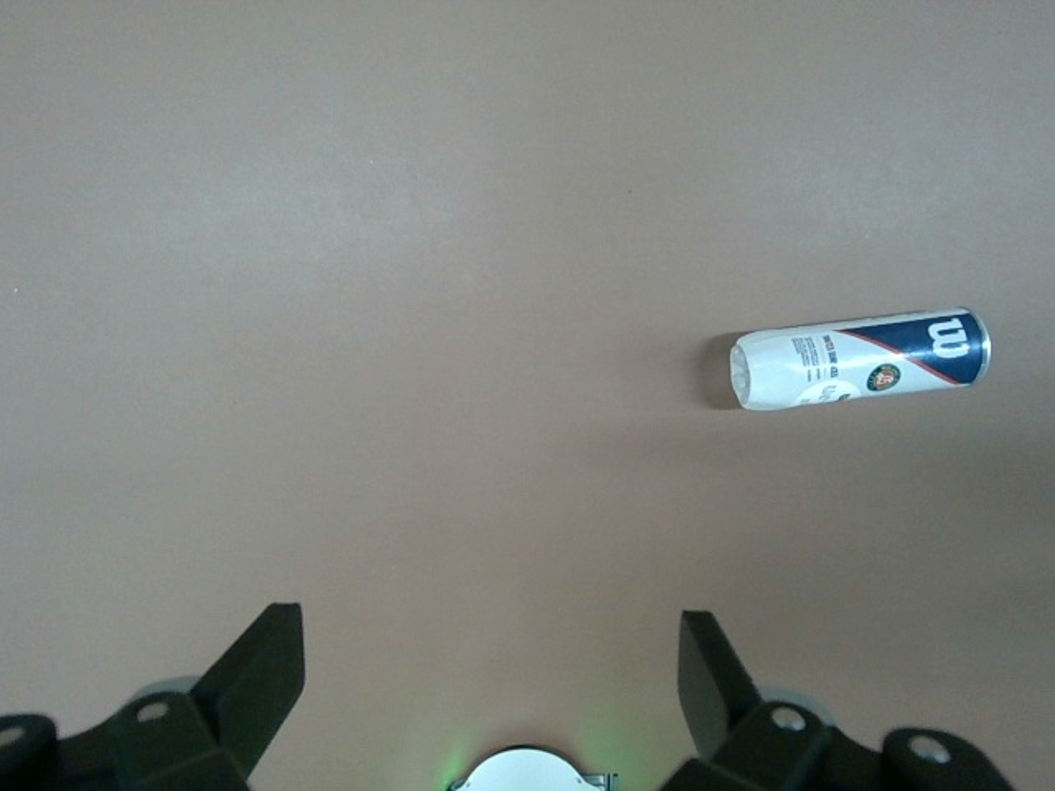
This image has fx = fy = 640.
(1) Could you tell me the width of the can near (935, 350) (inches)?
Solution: 2.7
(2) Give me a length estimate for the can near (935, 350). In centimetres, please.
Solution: 22.4
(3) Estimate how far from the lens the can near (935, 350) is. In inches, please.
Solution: 22.2
